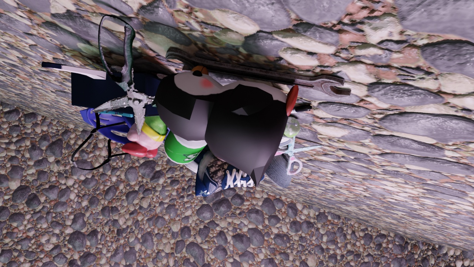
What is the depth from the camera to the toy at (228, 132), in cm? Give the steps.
Edge pixels: (156, 89), (282, 136)
True size parallel to the image plane ~ 18.8 cm
Size in pixels = sqrt((282 - 156)**2 + (136 - 89)**2) = 134 px
Focal length ~ 340 px
Distance from the camera = focal length * true size / size in pixels = 340 * 18.8 / 134 = 47.7 cm
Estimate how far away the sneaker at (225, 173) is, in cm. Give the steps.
Edge pixels: (195, 184), (254, 183)
True size parallel to the image plane ~ 14.6 cm
Size in pixels = sqrt((254 - 195)**2 + (184 - 183)**2) = 59 px
Distance from the camera = focal length * true size / size in pixels = 340 * 14.6 / 59 = 84.1 cm
